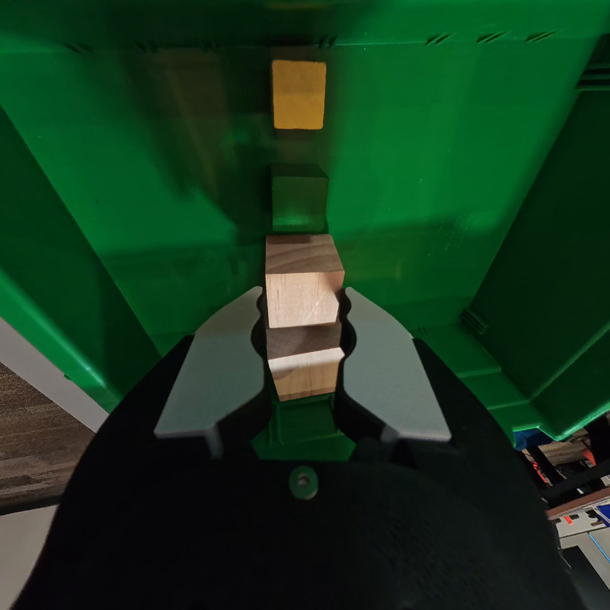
(1) Any idea how far pixel (117, 389) is from pixel (105, 295)? Answer in cm.
Solution: Looks like 5.6 centimeters.
(2) Any idea how far pixel (593, 520) is from pixel (354, 86)? Answer in cm.
Solution: Looks like 618.7 centimeters.
(3) Any idea how far pixel (440, 47) is from pixel (379, 347)? Answer in cm.
Solution: Looks like 13.1 centimeters.
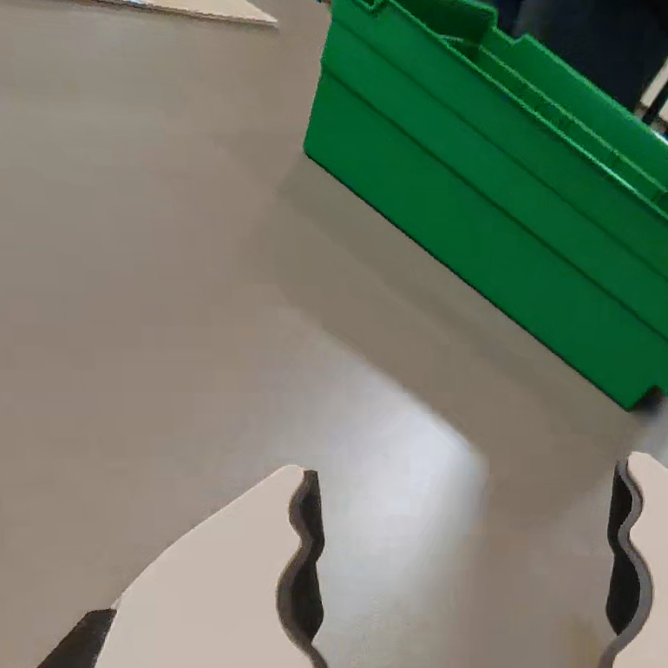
(4) Any idea how far pixel (149, 47) is from pixel (253, 651)? Answer in cm.
Solution: Looks like 49.5 centimeters.
(5) Any idea how far pixel (74, 655) is from pixel (194, 362)? Answer in cm.
Solution: Looks like 20.5 centimeters.
(6) Any idea how far pixel (323, 153) is from pixel (503, 99)? Answer in cm.
Solution: Looks like 13.0 centimeters.
